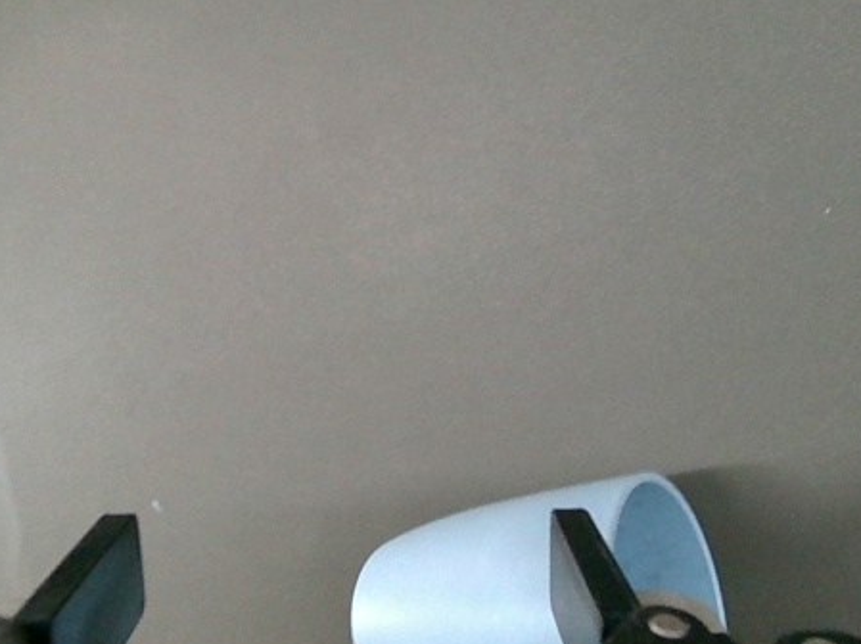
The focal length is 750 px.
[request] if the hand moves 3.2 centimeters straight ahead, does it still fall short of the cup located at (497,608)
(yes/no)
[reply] No
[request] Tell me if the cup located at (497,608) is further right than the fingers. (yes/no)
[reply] Yes
